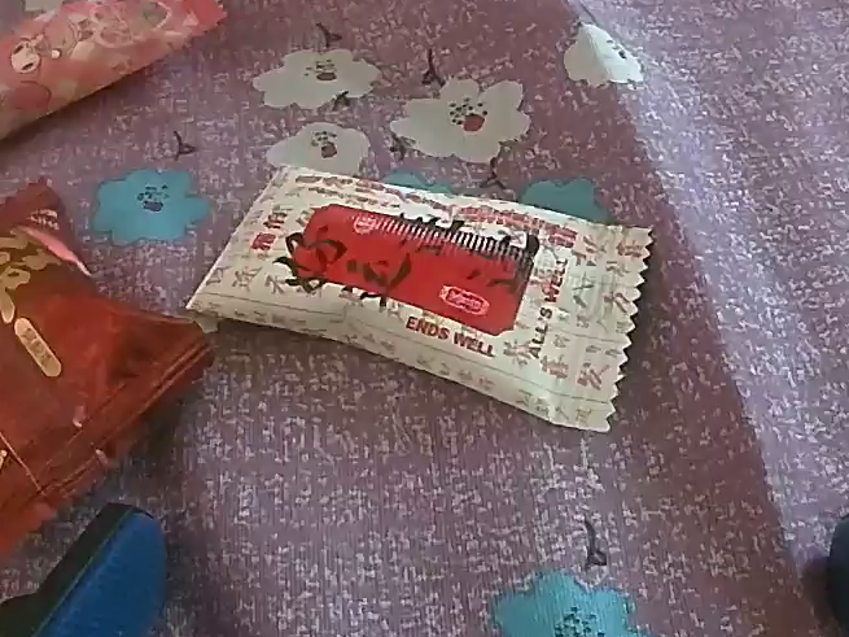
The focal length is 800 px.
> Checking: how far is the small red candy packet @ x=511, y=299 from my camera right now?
12.6 centimeters
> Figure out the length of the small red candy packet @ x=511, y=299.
7.0 centimeters
